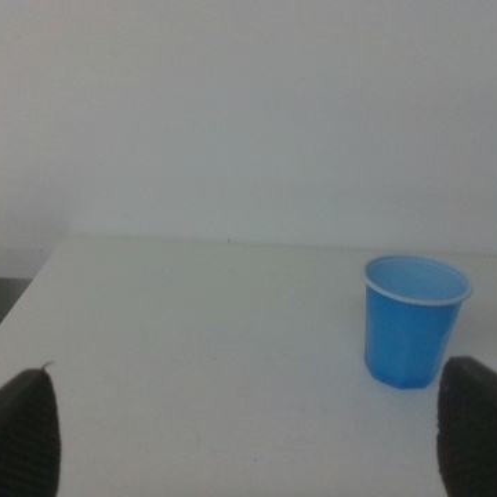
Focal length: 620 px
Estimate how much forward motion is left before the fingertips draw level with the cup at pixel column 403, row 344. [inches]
10.2
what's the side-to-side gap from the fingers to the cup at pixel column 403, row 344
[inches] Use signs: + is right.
+4.4
